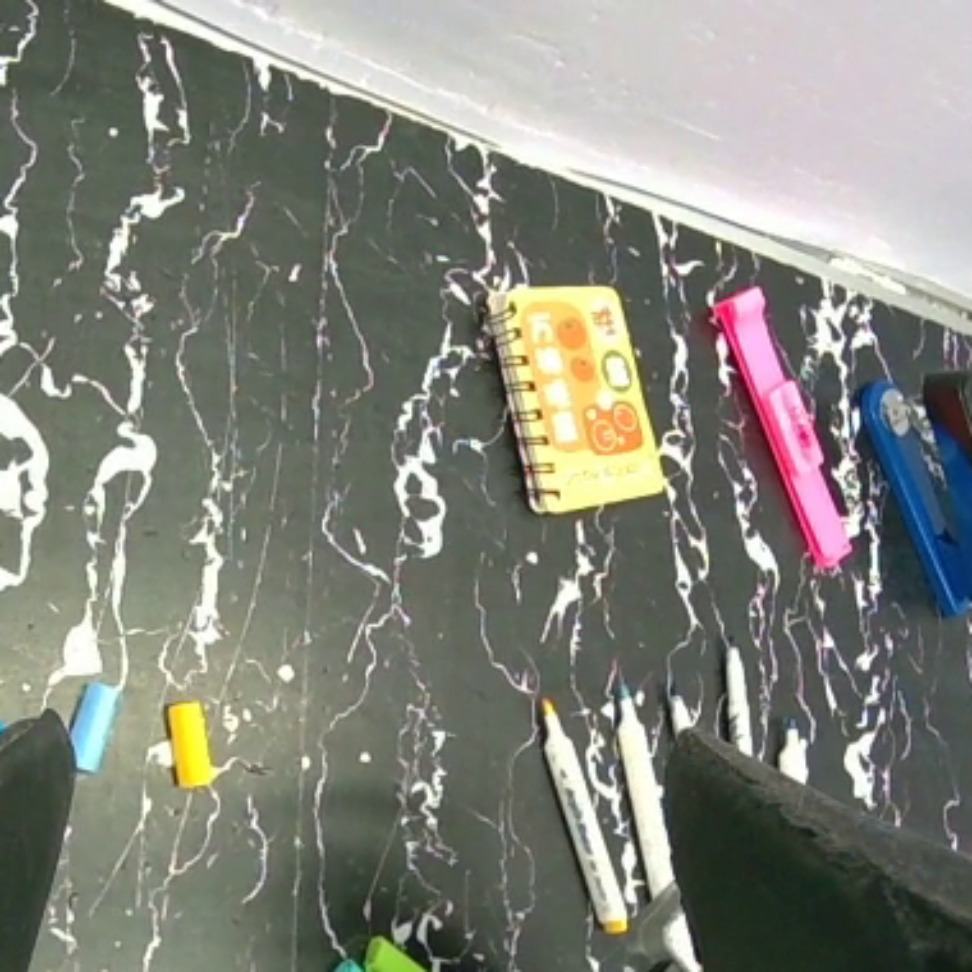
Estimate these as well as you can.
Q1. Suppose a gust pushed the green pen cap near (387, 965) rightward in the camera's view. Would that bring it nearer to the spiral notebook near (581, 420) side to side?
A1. yes

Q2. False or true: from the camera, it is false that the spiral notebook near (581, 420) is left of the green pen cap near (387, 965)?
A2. true

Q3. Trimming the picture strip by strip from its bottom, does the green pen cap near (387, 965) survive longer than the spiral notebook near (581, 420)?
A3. no

